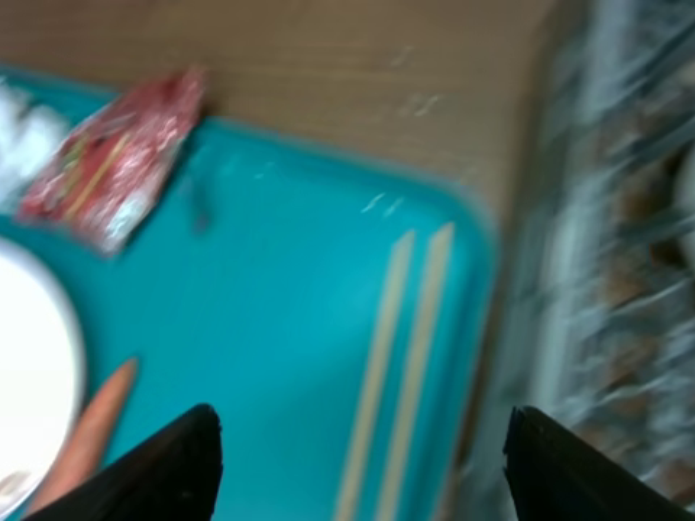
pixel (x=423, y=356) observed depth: 29.1 cm
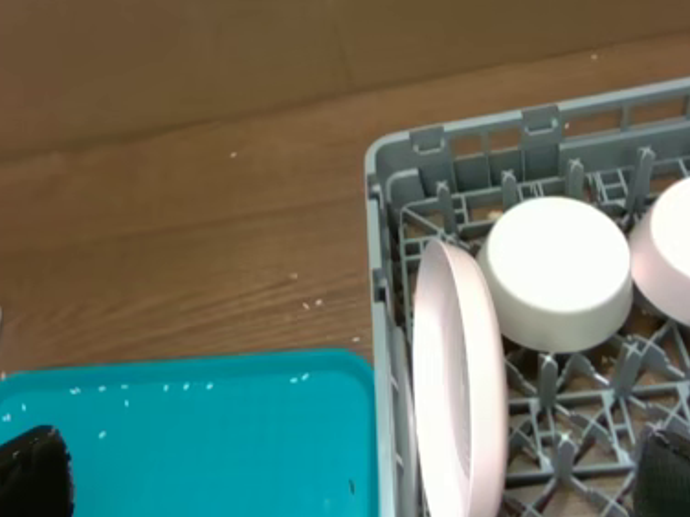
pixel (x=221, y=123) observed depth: 75.0 cm
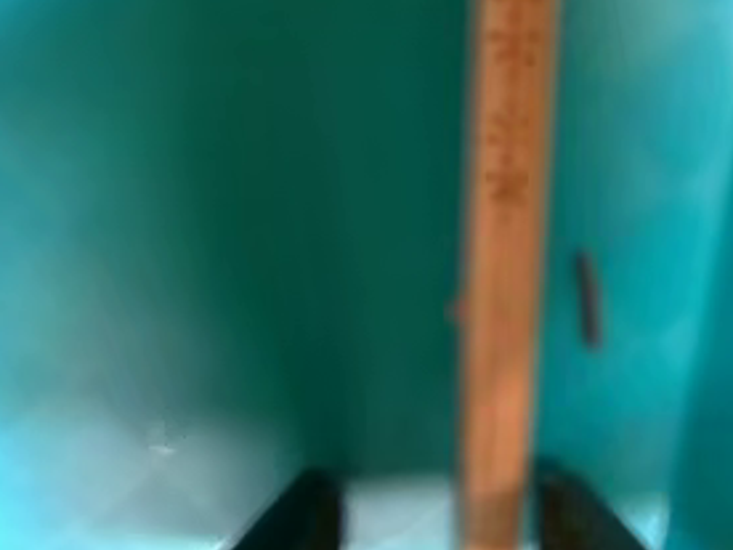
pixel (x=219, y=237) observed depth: 9.0 cm
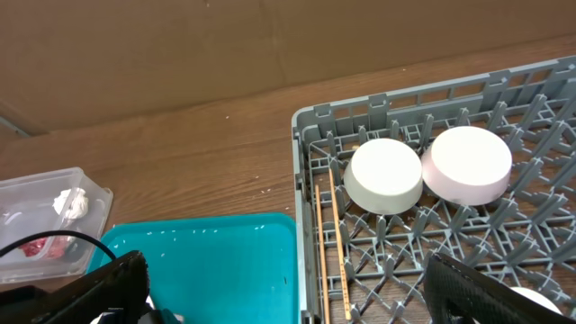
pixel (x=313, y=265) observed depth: 41.2 cm
